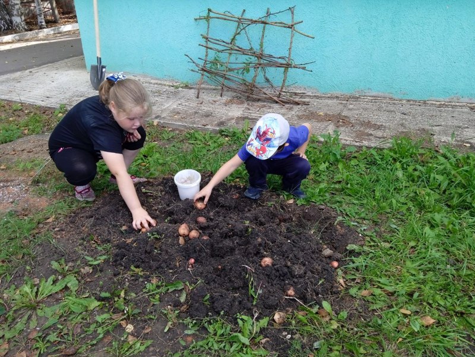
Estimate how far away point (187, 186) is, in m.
2.816
